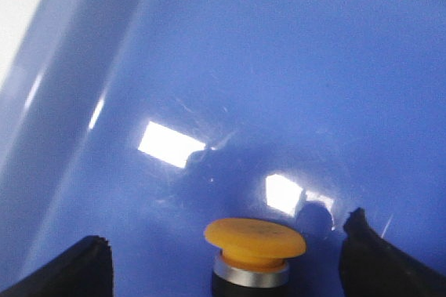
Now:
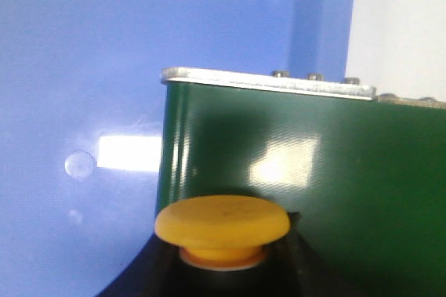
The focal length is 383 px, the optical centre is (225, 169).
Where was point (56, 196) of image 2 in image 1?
hidden
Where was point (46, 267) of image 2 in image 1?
out of view
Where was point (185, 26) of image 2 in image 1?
out of view
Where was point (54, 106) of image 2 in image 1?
[308, 132]
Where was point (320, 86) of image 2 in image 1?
out of view
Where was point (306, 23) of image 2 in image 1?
out of view
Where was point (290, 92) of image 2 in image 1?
out of view
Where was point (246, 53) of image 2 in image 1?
out of view
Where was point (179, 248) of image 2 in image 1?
on the gripper
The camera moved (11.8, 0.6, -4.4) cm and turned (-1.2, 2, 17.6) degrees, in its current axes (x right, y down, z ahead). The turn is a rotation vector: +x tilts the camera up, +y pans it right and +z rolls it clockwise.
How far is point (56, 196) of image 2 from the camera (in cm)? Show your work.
In image 1: hidden, so can't triangulate
Depth by eye: about 21.6 cm
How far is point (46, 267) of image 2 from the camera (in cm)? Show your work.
In image 1: out of view, so can't triangulate
Depth by eye: about 21.7 cm
